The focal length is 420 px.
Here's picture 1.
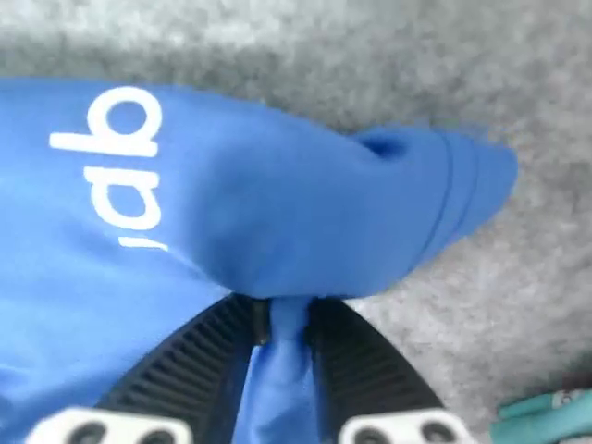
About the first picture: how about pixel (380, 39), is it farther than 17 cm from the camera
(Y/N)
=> N
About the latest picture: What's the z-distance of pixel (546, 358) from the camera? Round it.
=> 13 cm
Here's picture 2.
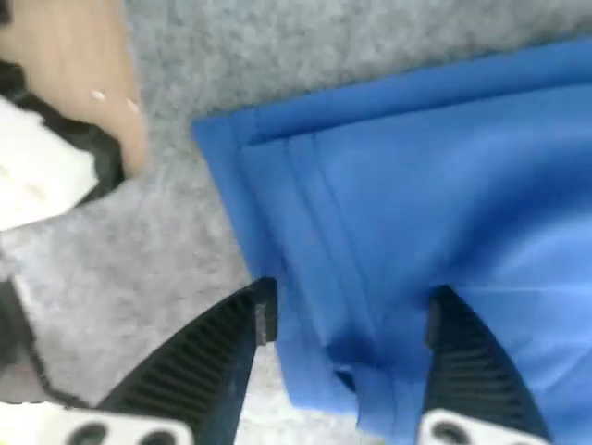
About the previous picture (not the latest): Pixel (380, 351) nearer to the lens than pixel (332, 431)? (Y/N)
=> N
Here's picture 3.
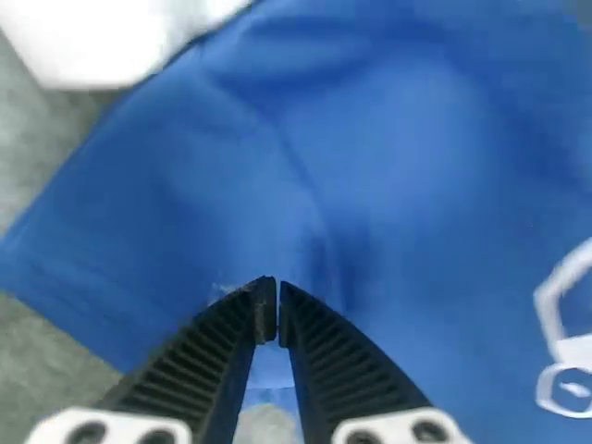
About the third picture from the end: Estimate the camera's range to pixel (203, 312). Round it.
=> 11 cm
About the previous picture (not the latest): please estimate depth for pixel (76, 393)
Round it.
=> 20 cm
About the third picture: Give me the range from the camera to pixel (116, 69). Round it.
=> 11 cm
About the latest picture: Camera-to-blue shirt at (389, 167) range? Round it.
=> 14 cm
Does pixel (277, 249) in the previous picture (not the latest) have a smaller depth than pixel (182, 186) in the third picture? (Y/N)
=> Y
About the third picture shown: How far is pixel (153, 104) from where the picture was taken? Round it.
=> 13 cm
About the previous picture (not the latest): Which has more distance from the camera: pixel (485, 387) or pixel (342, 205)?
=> Pixel (342, 205)
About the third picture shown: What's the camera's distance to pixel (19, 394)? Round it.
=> 19 cm
